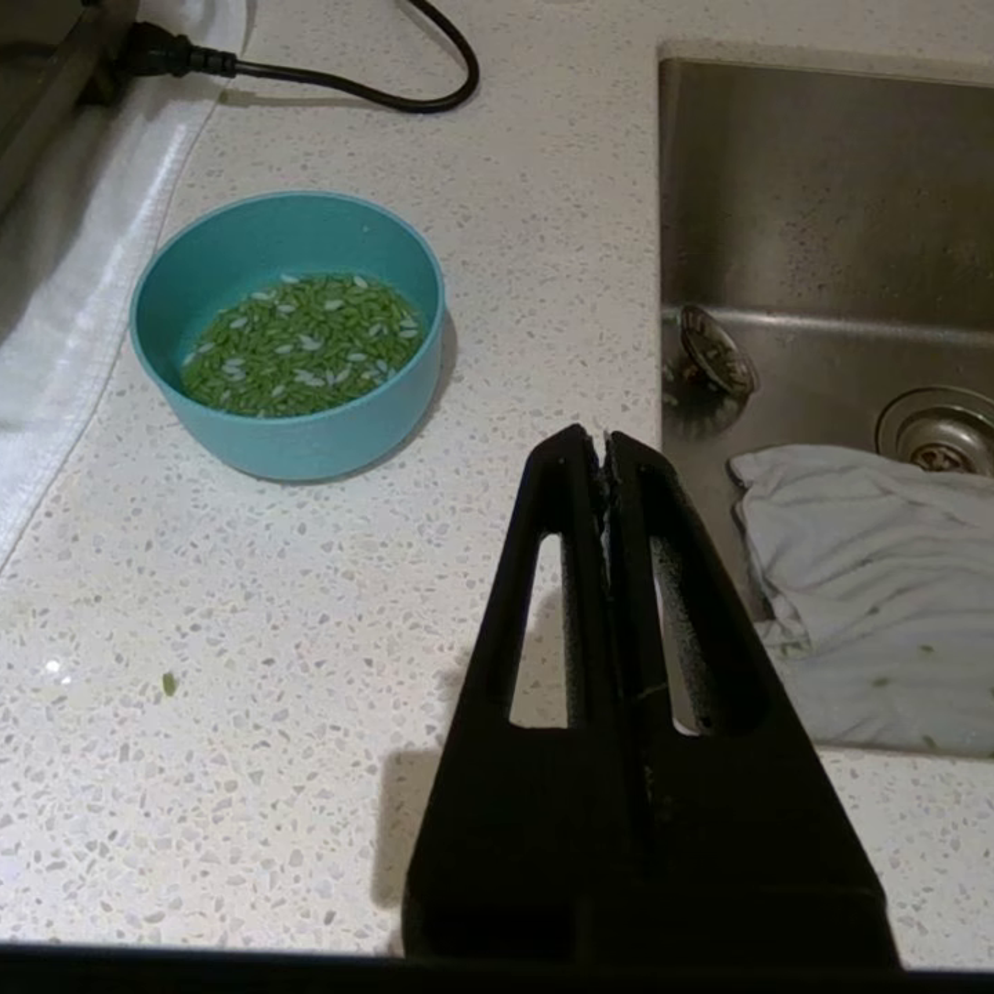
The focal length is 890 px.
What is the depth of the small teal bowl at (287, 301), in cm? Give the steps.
Physical span ~ 11.4 cm
Edge pixels: (287, 192), (287, 481)
Span in the image = 481 - 192 = 289 px
Depth = focal length * physical span / span in the image = 890 * 11.4 / 289 = 35.1 cm
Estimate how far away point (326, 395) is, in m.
0.35
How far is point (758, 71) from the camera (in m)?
0.50
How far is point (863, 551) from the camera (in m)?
0.57
